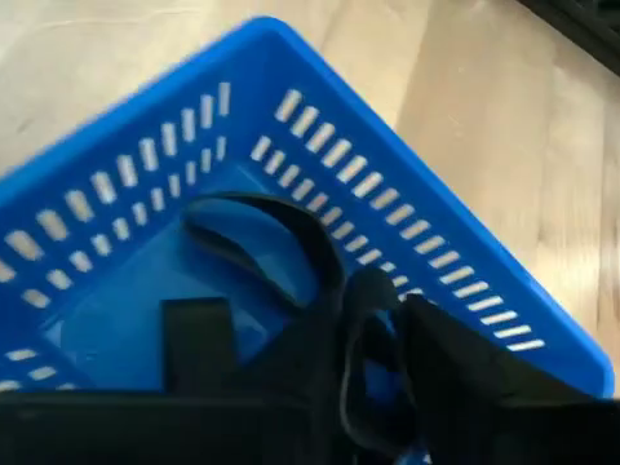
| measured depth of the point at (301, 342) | 0.08m |
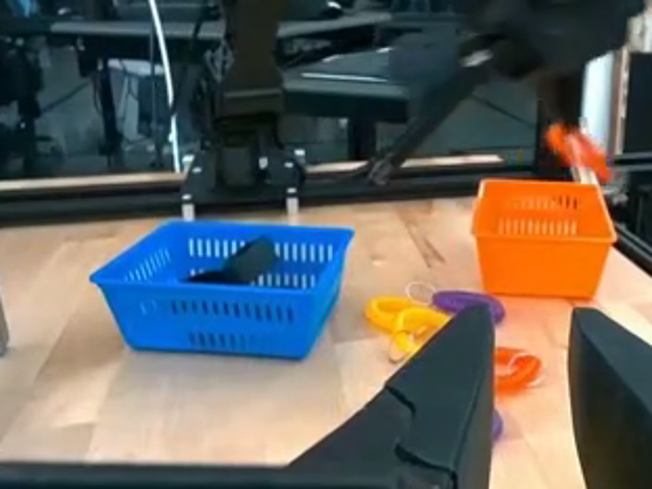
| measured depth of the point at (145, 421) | 0.41m |
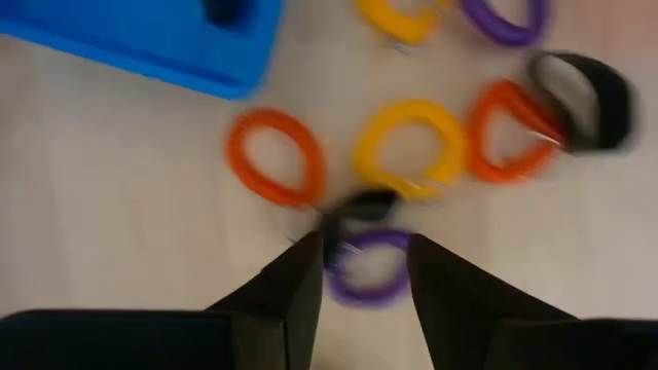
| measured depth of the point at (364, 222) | 0.19m |
